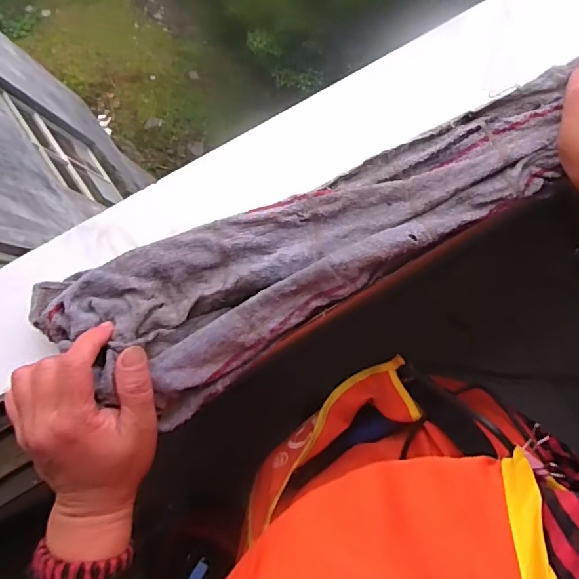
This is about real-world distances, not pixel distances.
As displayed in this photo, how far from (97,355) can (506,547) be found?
0.883 ft

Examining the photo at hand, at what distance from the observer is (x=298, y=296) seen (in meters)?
0.38

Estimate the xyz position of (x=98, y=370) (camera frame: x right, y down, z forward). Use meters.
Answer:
(-0.129, 0.051, 0.373)

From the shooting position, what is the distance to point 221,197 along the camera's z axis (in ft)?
1.42

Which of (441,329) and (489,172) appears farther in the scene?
(441,329)

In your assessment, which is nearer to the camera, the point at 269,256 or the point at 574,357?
the point at 269,256

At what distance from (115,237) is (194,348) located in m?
0.12

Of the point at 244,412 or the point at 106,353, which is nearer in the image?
the point at 106,353

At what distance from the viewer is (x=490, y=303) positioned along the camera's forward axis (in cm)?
129.6

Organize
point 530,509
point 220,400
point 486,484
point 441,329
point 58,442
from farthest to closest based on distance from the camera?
point 441,329
point 220,400
point 58,442
point 486,484
point 530,509

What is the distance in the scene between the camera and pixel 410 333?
1.39m

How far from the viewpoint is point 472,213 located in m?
0.37

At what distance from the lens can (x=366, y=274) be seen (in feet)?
1.23

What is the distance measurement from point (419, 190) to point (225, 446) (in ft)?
3.02

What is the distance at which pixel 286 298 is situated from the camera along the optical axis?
14.98 inches

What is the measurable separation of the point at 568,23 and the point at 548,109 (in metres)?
0.09

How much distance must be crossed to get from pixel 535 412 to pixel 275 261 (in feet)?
3.66

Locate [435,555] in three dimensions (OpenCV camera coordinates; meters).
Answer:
(0.072, 0.125, 0.260)

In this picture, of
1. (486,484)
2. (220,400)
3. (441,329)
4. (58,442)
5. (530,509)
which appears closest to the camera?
(530,509)

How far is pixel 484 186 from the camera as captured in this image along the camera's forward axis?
14.43 inches

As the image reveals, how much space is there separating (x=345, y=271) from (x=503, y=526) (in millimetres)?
182

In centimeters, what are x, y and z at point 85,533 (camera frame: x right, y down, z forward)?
(-13.2, 15.6, 37.9)

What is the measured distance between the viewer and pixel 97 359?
37.0 centimetres
